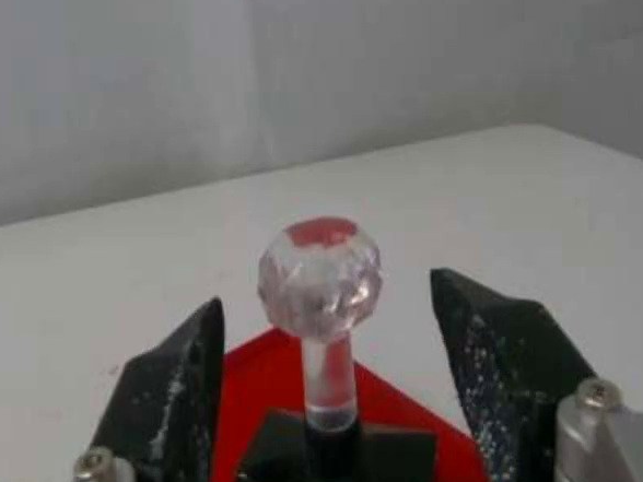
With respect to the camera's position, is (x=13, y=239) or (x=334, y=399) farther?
(x=13, y=239)

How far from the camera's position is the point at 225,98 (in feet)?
1.484

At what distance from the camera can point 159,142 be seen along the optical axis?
0.449m

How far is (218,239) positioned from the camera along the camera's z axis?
0.345 metres

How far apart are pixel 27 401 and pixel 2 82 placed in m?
0.275

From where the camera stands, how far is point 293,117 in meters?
0.468

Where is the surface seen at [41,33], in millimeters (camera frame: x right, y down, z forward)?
(-222, -124, 411)

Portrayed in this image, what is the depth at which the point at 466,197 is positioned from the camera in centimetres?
36.1

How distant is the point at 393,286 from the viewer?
272mm

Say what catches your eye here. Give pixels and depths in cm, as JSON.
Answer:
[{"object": "stamp", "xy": [335, 459], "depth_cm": 13.4}]

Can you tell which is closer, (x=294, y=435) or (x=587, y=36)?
(x=294, y=435)

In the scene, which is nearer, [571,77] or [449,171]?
[449,171]

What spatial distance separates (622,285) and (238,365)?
0.582 ft

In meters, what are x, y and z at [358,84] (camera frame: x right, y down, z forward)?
(0.032, -0.104, 0.475)

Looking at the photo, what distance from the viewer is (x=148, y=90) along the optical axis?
438mm

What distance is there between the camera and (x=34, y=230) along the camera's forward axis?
0.398 meters

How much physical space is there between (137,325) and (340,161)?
24.0 centimetres

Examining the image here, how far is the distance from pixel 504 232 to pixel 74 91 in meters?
0.339
